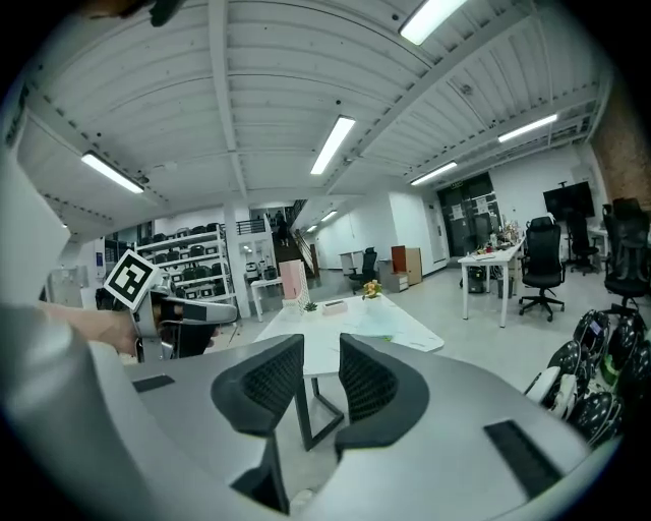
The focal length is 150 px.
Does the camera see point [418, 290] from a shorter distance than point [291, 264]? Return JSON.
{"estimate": false}
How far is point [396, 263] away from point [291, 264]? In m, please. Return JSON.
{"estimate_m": 3.34}
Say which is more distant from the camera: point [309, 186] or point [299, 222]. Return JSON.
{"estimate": "point [299, 222]"}
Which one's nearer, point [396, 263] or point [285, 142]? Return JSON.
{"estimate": "point [285, 142]"}
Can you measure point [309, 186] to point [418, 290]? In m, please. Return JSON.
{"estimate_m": 3.59}
